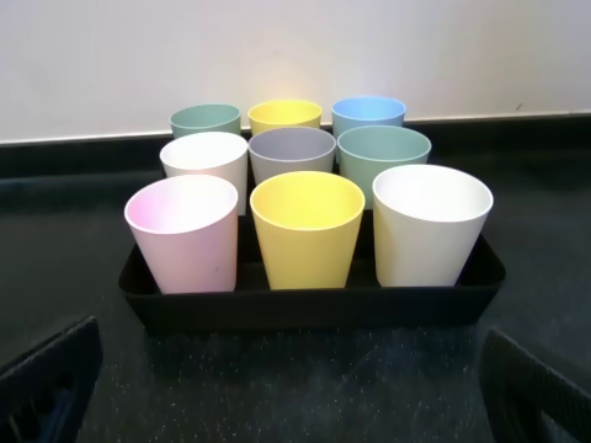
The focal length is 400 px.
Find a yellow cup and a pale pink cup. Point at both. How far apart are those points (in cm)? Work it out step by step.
Yellow cup: at (305, 202), depth ~ 30.3 cm
Pale pink cup: at (180, 211), depth ~ 30.3 cm
Difference in the image plane ~ 9.5 cm
Depth difference = 30.3 - 30.3 = 0.0 cm
Total distance = sqrt(difference in the image plane**2 + depth difference**2) = sqrt(9.5**2 + 0.0**2) = 9.5 cm
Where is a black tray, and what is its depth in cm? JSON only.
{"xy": [256, 308], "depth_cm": 27.0}
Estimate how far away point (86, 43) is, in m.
0.448
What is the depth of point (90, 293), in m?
0.332
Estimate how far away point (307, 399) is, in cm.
23.9
